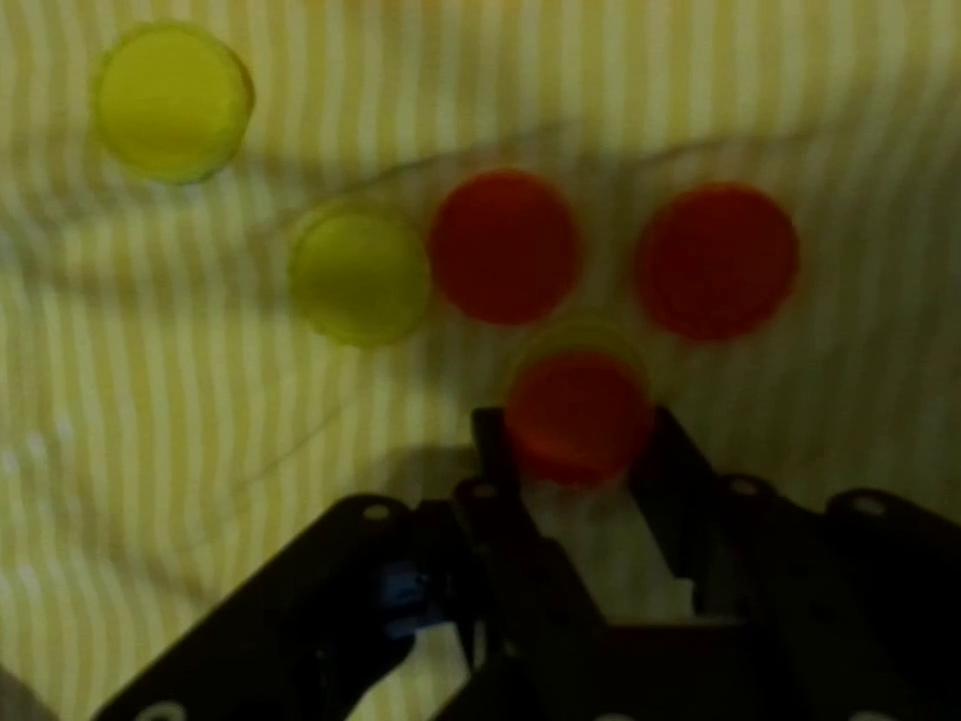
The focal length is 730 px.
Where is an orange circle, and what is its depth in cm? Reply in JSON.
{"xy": [580, 416], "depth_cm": 14.5}
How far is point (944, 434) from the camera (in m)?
0.151
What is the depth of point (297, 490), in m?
0.176
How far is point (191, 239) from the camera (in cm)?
16.5
